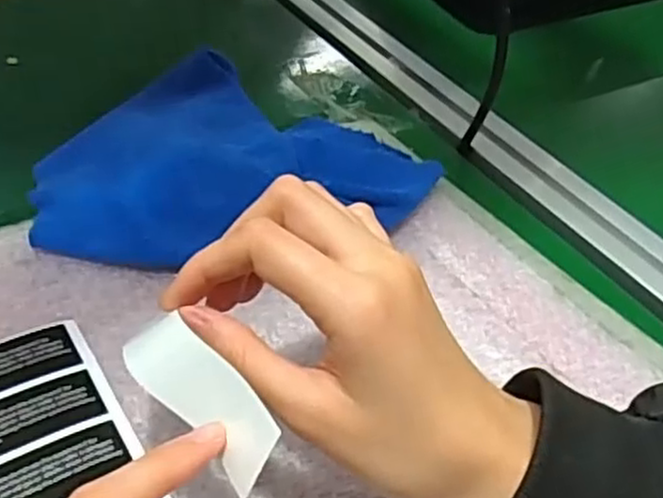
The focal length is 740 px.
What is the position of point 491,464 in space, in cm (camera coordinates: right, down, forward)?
(4.9, 6.6, 22.8)

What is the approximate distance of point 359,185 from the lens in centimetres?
38.3

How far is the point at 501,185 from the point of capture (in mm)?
445

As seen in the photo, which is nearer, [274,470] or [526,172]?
[274,470]

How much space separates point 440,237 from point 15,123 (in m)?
0.279

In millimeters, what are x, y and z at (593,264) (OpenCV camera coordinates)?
(145, 8, 403)

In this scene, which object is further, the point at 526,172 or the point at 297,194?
the point at 526,172

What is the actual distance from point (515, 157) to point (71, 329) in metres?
0.279

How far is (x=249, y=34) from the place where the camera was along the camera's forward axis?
61.6 cm

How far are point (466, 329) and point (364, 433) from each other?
134 millimetres

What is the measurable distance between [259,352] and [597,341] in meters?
0.184

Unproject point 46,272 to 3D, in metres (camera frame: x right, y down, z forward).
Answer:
(-0.131, 0.010, 0.347)

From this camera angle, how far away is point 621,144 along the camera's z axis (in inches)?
39.76

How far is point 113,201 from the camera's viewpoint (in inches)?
14.42

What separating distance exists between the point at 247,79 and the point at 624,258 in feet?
1.157

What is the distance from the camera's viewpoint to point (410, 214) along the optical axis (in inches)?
15.24

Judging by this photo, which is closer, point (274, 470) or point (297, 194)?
point (297, 194)

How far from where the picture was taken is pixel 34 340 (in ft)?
1.048

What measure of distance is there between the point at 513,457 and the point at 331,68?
1.131 feet

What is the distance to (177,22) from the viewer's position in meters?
0.584

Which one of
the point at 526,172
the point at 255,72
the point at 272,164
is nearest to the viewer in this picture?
the point at 272,164

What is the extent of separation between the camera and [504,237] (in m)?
0.394

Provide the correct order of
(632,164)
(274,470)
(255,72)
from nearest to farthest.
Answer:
(274,470) → (255,72) → (632,164)
